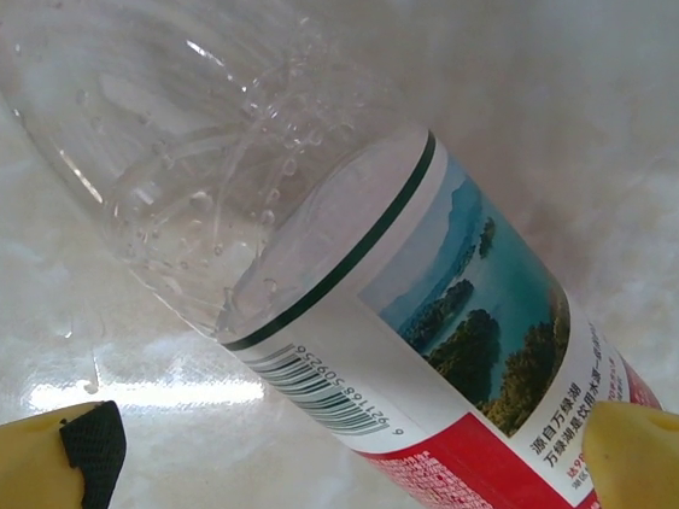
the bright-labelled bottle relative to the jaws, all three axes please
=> 1.0 inches to the left; 1.3 inches up; 2.2 inches forward
